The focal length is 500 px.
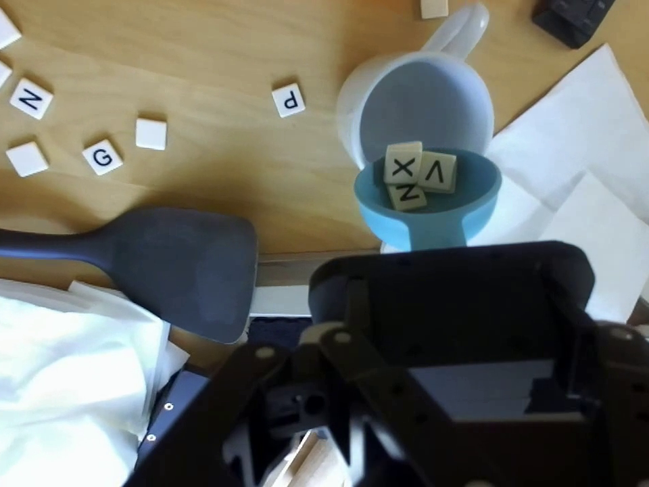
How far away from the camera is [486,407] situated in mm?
134

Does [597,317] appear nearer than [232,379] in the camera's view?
No

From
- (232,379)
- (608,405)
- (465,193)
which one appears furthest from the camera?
(465,193)

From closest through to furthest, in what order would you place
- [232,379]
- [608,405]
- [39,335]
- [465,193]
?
[608,405] < [232,379] < [465,193] < [39,335]

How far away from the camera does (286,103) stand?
35.0cm

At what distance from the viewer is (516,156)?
0.386m

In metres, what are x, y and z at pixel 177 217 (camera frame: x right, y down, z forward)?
(-0.101, -0.018, 0.351)

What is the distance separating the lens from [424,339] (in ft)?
0.441

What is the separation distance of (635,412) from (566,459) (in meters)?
0.015

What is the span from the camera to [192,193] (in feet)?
1.203

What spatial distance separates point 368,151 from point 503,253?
155 millimetres

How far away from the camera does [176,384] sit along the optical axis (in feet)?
1.227

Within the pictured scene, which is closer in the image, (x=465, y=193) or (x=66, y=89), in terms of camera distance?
(x=465, y=193)

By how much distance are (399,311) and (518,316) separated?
0.111ft

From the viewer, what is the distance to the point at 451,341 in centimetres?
13.3

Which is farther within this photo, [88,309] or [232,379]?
[88,309]

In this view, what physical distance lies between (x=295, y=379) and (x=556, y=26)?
0.347m

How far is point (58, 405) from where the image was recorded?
37.7cm

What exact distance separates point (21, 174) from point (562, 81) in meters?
0.392

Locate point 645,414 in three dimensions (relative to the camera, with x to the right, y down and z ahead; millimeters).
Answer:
(57, 30, 83)

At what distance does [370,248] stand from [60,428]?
0.871 ft

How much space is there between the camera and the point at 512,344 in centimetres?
13.0

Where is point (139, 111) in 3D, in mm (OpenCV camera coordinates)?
(-123, -88, 343)
